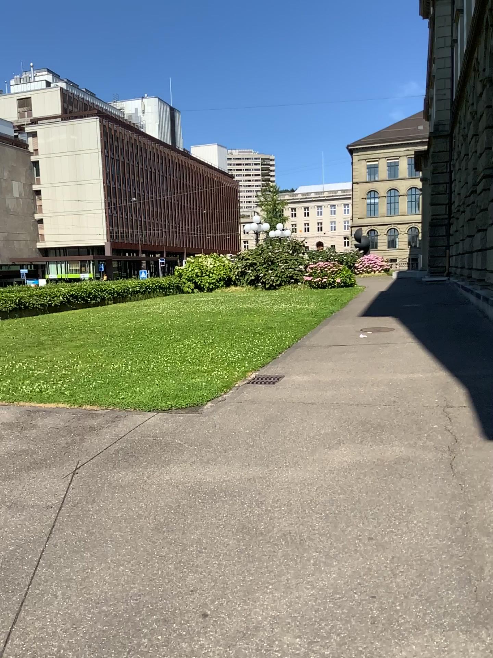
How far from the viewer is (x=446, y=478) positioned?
11.6 feet

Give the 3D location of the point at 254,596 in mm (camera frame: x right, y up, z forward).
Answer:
(38, -1190, 2367)

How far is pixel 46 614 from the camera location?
2332mm

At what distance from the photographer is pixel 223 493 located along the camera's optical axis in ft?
11.4

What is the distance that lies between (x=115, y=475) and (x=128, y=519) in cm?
73

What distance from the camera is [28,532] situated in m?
3.10

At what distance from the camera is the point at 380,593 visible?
7.75 ft

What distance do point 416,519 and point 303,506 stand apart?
2.12 feet

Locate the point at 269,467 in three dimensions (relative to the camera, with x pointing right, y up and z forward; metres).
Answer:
(0.17, -1.05, 3.92)

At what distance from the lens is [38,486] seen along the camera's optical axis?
363 cm

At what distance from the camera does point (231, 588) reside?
2.44m

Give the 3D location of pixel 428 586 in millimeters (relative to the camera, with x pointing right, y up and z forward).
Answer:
(805, -1159, 2396)

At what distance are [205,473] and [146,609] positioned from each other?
1.57m

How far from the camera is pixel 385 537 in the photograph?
2850 mm

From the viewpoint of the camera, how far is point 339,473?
377 centimetres
